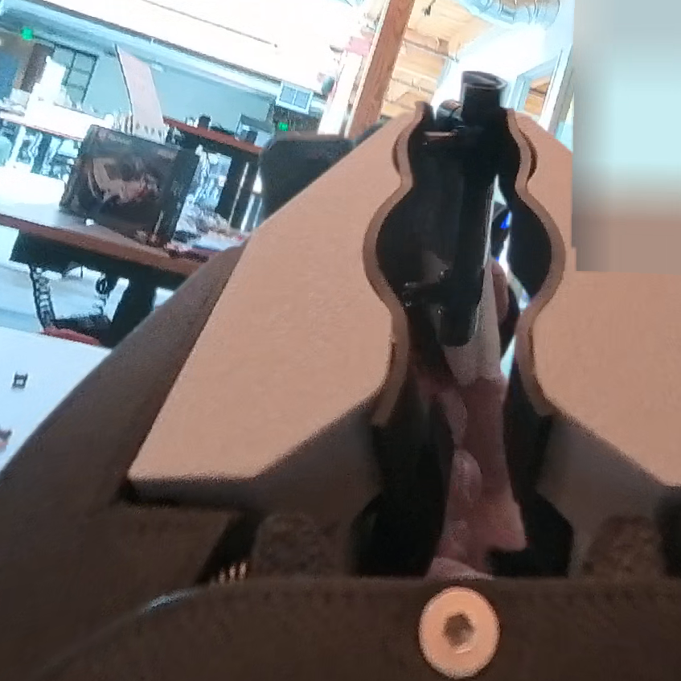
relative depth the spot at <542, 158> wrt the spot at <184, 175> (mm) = -1657
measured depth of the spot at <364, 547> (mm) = 164
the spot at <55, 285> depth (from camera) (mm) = 2883
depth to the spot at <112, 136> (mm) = 1841
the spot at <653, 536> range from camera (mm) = 60
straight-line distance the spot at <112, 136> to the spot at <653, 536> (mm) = 1983
